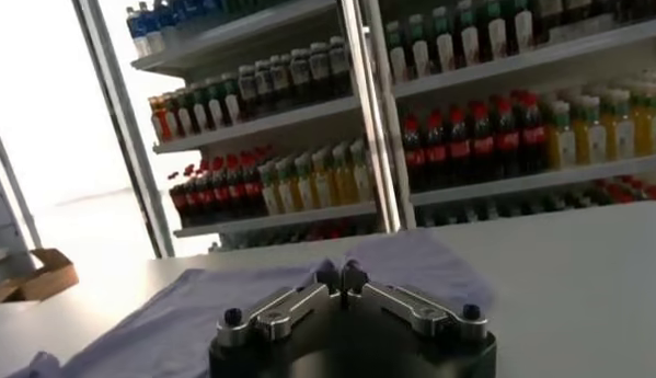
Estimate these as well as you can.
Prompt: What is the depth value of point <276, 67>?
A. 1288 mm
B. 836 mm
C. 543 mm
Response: A.

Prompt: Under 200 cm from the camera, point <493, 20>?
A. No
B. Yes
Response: B.

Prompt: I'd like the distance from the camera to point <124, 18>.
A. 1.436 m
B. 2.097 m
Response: B.

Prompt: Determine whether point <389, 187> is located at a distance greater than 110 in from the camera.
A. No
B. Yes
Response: A.

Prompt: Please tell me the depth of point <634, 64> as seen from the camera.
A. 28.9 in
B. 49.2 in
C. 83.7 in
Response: B.

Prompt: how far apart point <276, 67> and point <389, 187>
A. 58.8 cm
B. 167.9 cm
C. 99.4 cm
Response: A.

